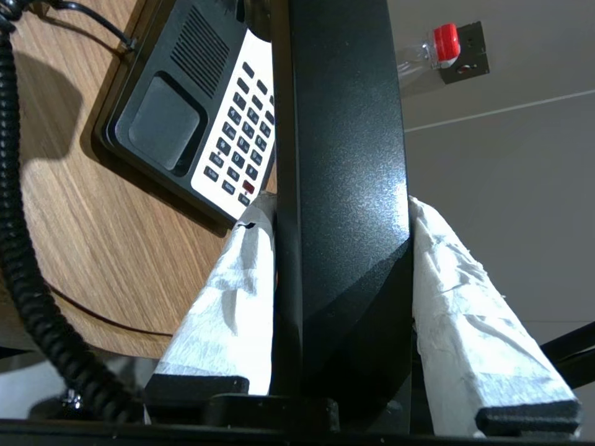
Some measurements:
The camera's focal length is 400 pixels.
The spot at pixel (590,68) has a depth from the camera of 82.7 centimetres.
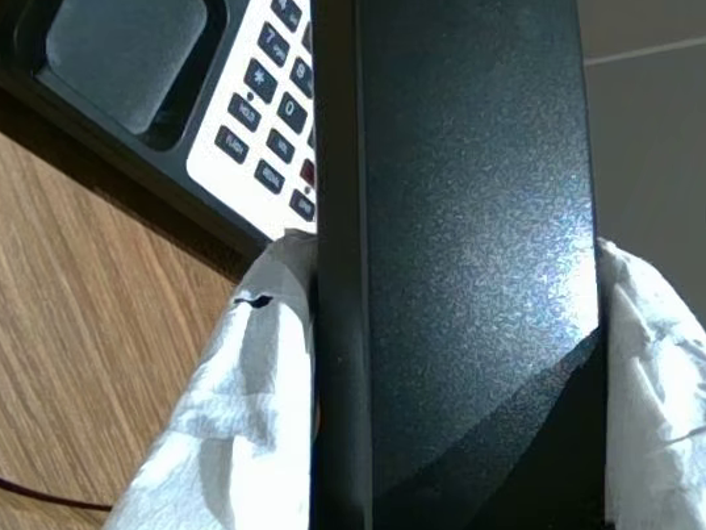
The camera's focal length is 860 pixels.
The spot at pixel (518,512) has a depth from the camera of 9.3 centimetres.
